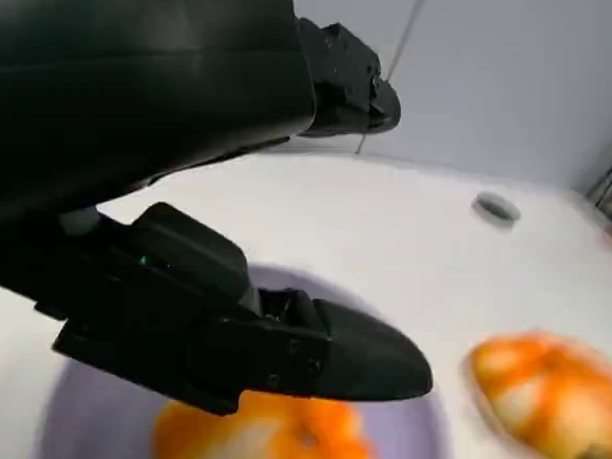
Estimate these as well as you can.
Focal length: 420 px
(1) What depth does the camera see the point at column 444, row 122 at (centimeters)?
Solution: 44.4 cm
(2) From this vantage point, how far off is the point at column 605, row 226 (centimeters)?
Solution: 50.0 cm
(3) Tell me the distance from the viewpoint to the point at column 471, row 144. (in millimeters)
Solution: 465 mm
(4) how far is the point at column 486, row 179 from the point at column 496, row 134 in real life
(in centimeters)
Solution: 6.6 cm
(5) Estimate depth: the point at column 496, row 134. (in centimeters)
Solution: 45.9 cm
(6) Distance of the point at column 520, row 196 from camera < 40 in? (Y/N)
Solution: Y
